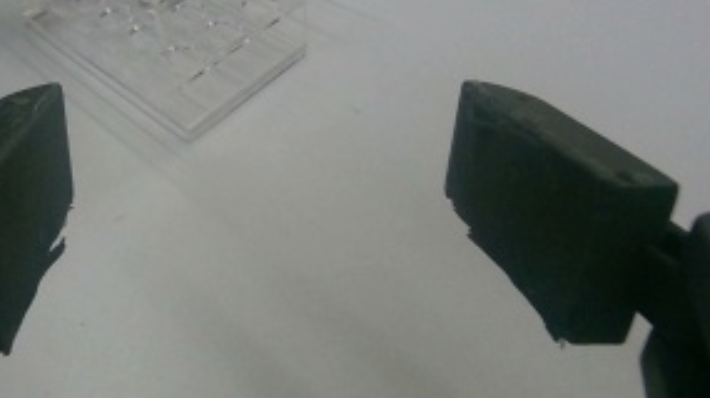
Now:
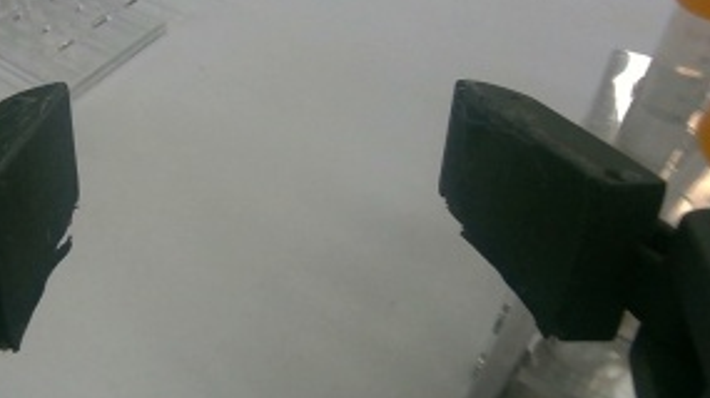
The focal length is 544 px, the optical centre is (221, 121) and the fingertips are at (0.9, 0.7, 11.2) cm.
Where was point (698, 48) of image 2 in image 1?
out of view
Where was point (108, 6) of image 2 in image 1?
[244, 23]
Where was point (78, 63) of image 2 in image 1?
[205, 94]
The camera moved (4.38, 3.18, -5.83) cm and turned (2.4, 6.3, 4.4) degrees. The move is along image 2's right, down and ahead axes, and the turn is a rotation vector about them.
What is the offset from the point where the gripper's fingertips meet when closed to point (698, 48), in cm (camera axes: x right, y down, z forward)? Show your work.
Same point in image 1: out of view, so can't triangulate
Depth by eye ≈ 11.6 cm
Right of the camera = (x − centre x) × depth ÷ focal length = (698 − 221) × 11.6 ÷ 544 = 10.2 cm
Down from the camera = (y − centre y) × depth ÷ focal length = (48 − 121) × 11.6 ÷ 544 = -1.6 cm
From the fingertips = (right, down, depth) − fingertips = (10.2, -1.6, 11.6) − (0.9, 0.7, 11.2) = (9.3, -2.3, 0.4) cm
Between the fingers? no
